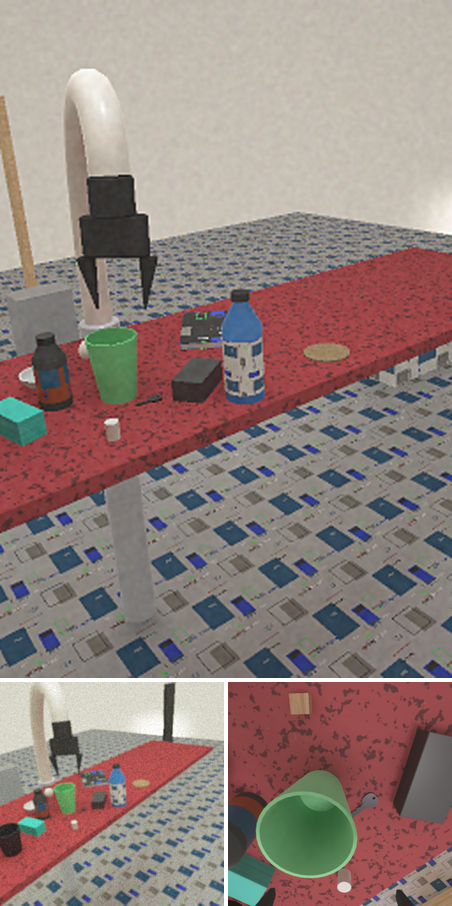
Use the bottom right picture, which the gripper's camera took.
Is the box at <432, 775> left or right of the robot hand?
right
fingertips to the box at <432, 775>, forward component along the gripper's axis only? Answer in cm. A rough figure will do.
12 centimetres
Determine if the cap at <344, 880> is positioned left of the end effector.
no
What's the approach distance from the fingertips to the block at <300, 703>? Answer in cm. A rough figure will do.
13 centimetres
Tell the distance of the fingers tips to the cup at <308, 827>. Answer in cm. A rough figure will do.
12 centimetres
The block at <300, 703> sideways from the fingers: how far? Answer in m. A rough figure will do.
left 0.04 metres
